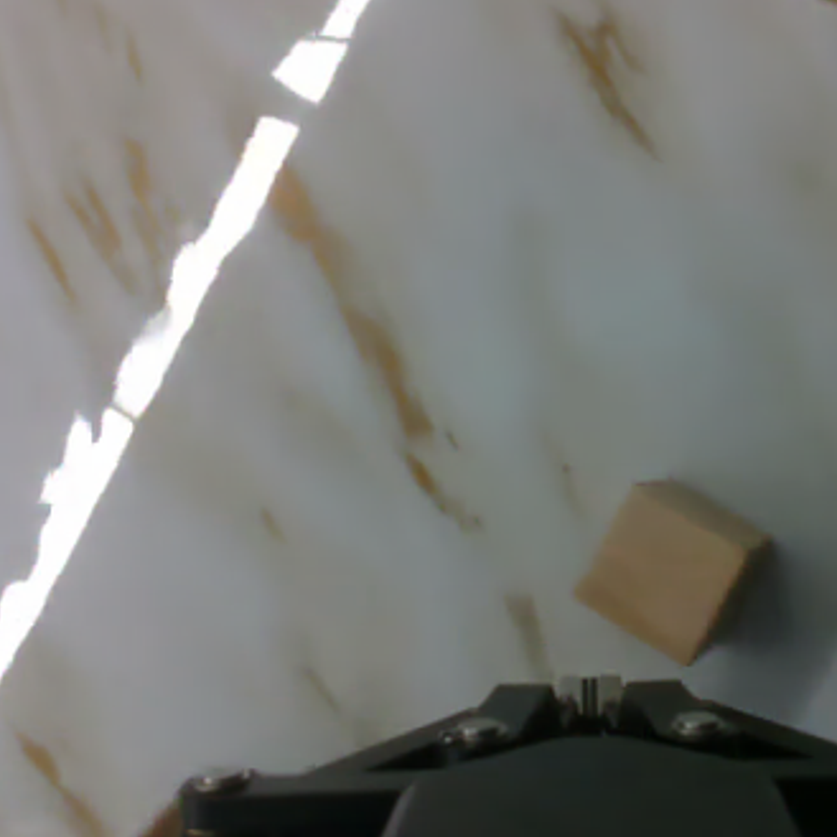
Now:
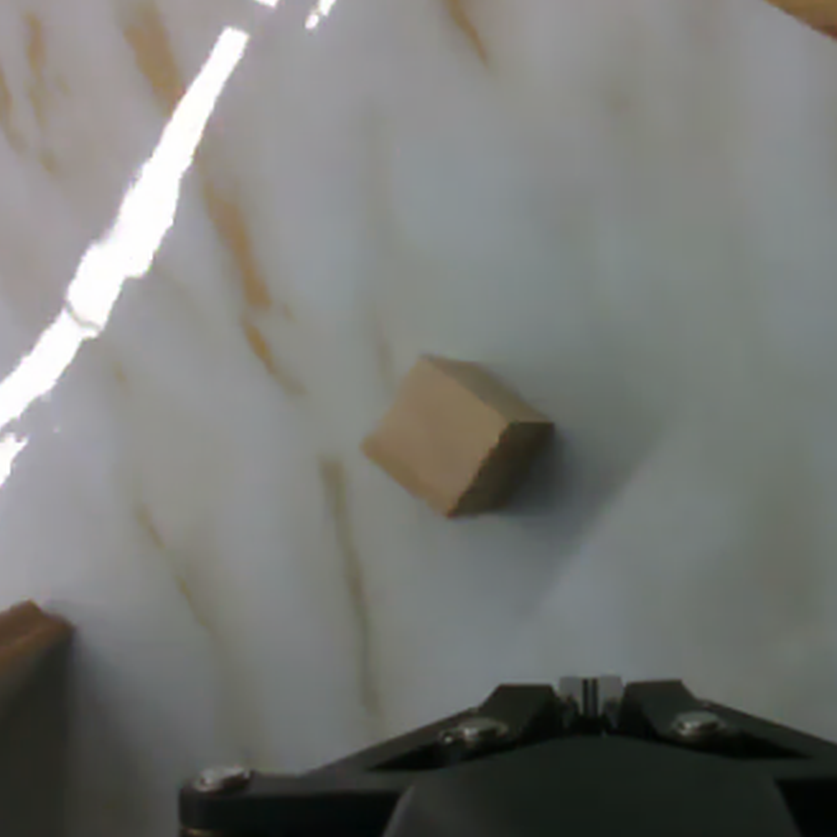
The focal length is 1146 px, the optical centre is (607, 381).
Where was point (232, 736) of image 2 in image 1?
out of view
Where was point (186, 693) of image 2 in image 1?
out of view
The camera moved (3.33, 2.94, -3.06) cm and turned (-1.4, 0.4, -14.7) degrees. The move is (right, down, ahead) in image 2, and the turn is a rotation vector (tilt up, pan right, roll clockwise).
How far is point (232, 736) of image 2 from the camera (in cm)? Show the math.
Match in image 1: out of view, so can't triangulate
Estimated depth ≈ 32.9 cm
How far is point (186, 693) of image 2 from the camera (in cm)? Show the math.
Match in image 1: out of view, so can't triangulate
Estimated depth ≈ 33.4 cm
